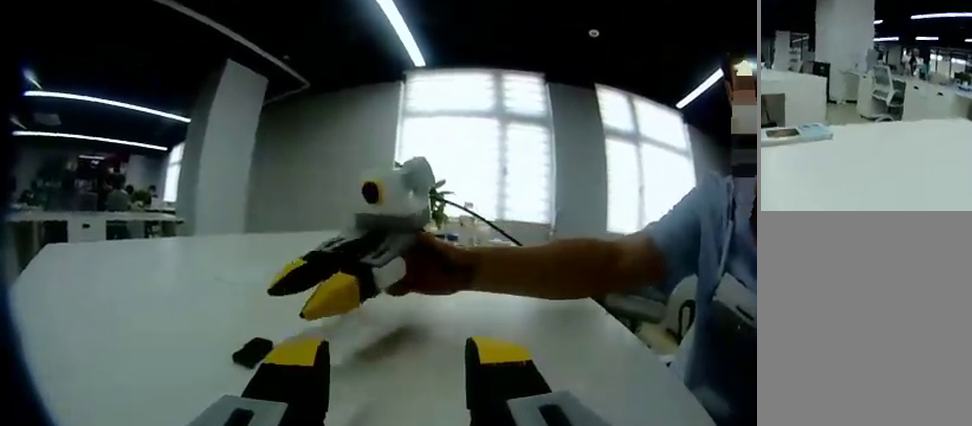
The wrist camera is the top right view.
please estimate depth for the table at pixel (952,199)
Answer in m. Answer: 0.264 meters
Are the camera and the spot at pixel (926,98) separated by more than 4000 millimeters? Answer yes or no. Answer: No
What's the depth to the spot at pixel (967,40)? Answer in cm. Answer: 499.5 centimeters
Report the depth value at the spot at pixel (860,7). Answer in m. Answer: 4.651 meters
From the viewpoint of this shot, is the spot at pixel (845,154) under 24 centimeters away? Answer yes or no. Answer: No
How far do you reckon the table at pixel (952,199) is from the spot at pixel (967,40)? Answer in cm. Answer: 563.7 centimeters
